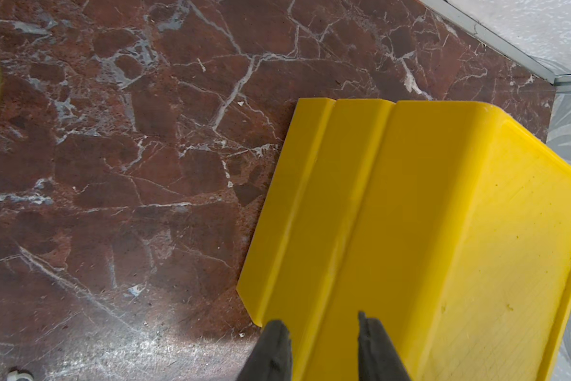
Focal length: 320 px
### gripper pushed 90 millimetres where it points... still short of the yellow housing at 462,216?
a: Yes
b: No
b: No

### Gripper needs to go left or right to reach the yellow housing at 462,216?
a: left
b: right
b: right

